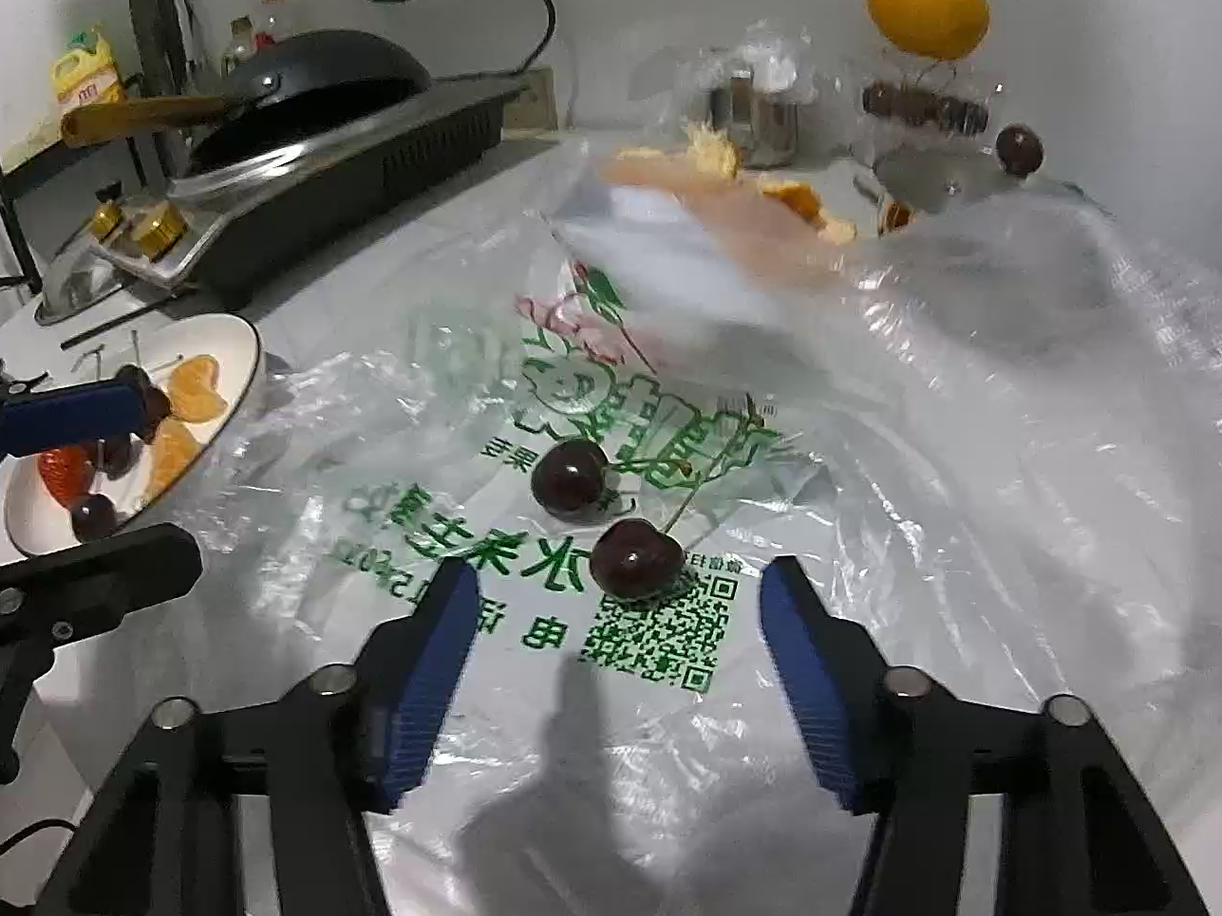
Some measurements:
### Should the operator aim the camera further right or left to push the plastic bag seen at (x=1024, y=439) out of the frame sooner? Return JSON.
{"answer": "left"}

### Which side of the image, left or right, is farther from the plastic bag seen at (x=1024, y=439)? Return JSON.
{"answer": "left"}

